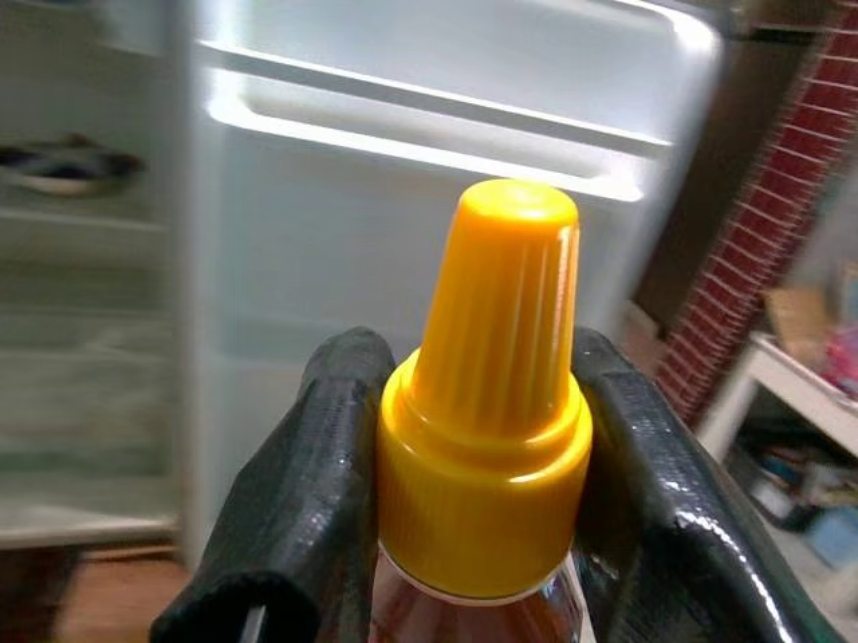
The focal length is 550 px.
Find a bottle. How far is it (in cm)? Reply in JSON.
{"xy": [483, 403], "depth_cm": 6.3}
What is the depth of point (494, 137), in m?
0.408
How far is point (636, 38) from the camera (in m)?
0.429
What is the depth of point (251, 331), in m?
0.481
